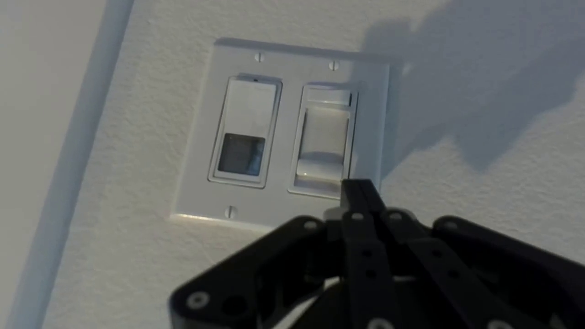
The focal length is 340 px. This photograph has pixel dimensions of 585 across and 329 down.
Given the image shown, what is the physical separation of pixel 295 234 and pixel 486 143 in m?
0.145

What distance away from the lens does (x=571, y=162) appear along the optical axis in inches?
7.66

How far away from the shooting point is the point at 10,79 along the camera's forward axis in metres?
0.200

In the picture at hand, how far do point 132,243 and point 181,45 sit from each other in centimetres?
12.6

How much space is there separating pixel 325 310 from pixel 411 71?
16.9cm

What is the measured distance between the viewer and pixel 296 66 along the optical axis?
205mm

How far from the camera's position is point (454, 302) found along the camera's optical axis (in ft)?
0.254

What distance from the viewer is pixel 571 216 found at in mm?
188

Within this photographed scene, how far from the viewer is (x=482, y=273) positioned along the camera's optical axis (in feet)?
0.363

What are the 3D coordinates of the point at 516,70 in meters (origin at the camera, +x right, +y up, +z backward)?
(0.137, 0.059, -0.208)

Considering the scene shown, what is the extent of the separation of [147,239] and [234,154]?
0.068 metres

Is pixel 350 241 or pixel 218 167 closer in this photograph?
pixel 350 241

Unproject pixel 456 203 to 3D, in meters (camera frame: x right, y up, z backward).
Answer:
(0.092, -0.022, -0.191)

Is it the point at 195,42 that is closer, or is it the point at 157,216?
the point at 157,216

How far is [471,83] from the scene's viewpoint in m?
0.207

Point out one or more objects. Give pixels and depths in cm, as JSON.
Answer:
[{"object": "knob", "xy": [320, 169], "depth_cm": 18.7}, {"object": "paddle", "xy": [251, 105], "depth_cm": 19.8}, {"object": "small button", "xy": [328, 96], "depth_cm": 19.8}, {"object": "slider", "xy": [326, 130], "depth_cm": 19.5}, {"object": "dark pane", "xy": [241, 155], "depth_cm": 19.2}]

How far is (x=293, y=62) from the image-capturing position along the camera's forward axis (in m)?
0.205

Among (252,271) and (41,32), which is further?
(41,32)
